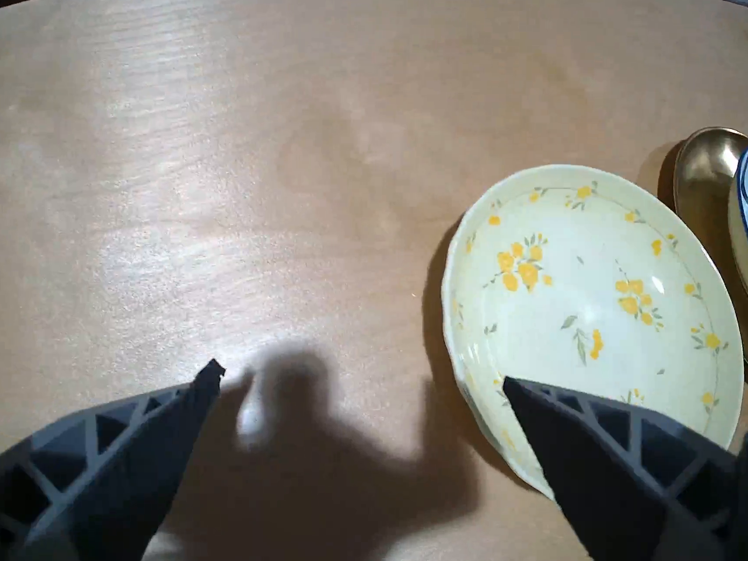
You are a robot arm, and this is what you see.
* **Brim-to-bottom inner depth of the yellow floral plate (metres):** 0.028
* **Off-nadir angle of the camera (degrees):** 23
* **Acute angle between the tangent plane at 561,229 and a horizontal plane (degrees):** 23
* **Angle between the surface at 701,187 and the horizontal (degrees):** 3
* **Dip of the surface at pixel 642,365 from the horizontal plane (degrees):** 3
